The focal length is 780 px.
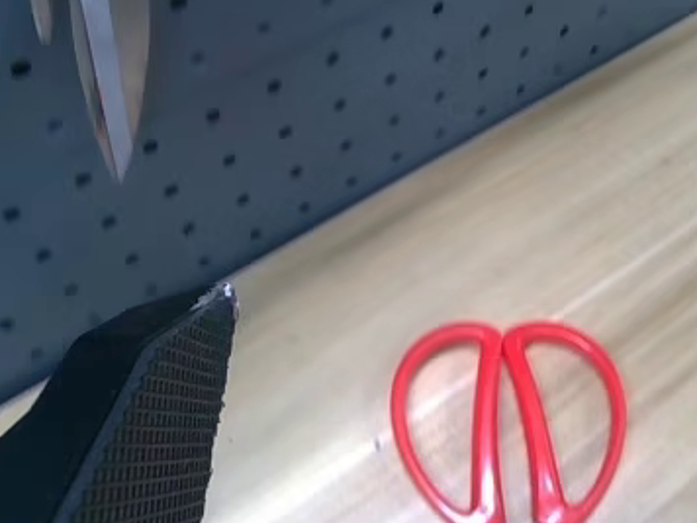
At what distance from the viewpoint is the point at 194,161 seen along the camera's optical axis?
0.279 m

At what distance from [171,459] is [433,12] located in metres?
0.242

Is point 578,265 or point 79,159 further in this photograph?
point 578,265

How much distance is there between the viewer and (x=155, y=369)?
0.079 meters

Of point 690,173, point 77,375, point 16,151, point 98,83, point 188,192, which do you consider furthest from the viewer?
point 690,173

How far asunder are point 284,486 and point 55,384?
221 mm

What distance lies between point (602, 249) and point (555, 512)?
0.383ft

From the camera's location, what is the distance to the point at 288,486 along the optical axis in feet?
0.939

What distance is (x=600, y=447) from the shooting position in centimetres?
27.9

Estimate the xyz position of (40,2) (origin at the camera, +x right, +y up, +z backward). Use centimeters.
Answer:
(-7.5, 6.4, -19.7)

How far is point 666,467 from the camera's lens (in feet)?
0.892

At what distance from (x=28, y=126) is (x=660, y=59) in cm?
29.8

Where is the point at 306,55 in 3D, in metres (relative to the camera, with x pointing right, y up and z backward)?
(-0.014, 0.072, -0.270)

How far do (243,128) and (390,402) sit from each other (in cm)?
11.4

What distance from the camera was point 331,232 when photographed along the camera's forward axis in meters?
0.344

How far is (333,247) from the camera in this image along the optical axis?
340 millimetres

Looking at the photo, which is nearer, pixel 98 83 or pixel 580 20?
pixel 98 83

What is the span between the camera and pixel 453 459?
28.4cm

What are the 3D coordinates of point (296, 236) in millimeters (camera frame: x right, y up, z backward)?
(-22, 11, -343)

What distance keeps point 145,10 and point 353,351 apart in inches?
6.37

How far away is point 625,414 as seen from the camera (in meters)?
0.279

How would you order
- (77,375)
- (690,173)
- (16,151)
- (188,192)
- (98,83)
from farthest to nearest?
1. (690,173)
2. (188,192)
3. (16,151)
4. (98,83)
5. (77,375)

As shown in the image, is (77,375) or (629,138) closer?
(77,375)
